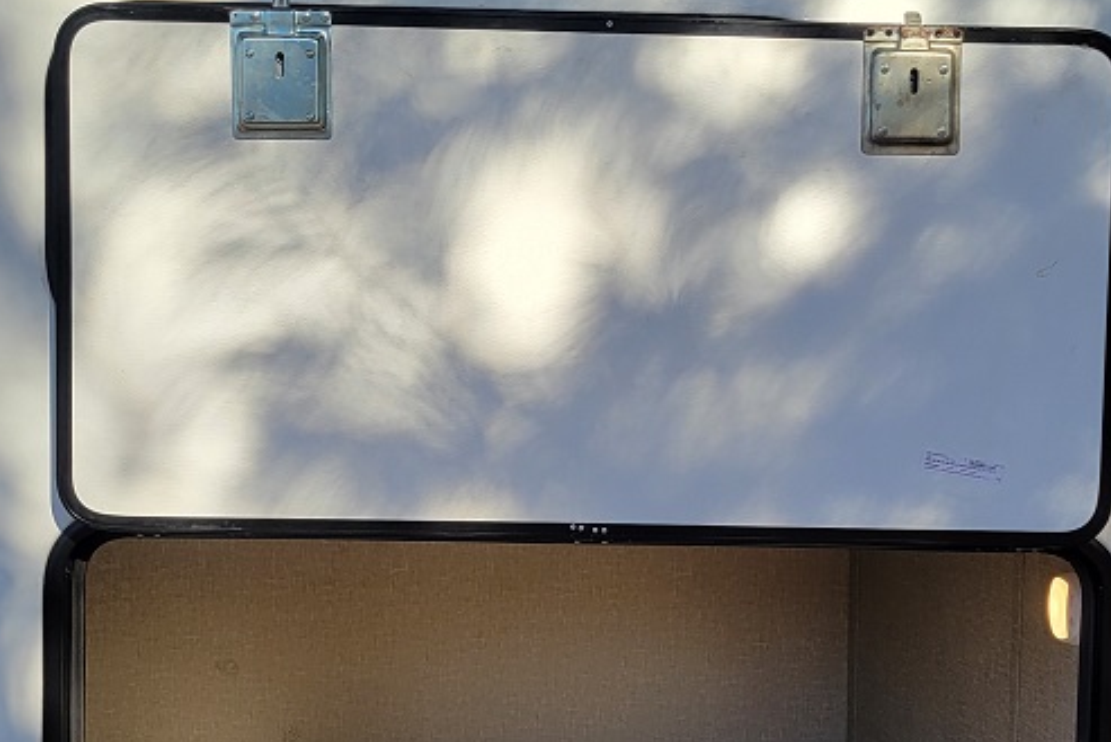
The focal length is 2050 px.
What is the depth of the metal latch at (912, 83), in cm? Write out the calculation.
Opposite edges: (912, 12), (912, 154)
Real size ≈ 16.3 cm
Size in the image = 154 - 12 = 142 px
Distance = focal length * real size / size in the image = 2050 * 16.3 / 142 = 235.3 cm
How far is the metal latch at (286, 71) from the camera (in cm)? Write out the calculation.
Opposite edges: (282, 4), (282, 138)
Real size ≈ 15.1 cm
Size in the image = 138 - 4 = 134 px
Distance = focal length * real size / size in the image = 2050 * 15.1 / 134 = 231.0 cm
